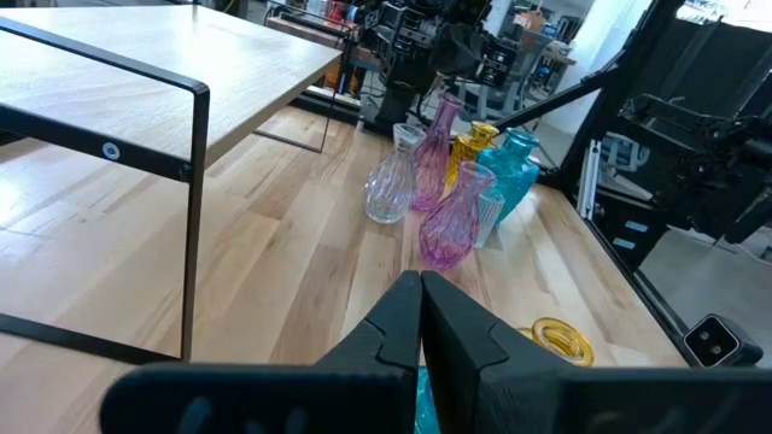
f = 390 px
How much does the wrist need to advance for the fingertips to be even with the tall pink vase seen at [432, 160] in millimeters? Just the number.
=> 398
Distance of the teal vase seen at [515, 170] from the gripper fingertips in millimeters? Just the number.
=> 430
Relative to the hand, does the tall pink vase seen at [432, 160] fall on the left or right?
=> right
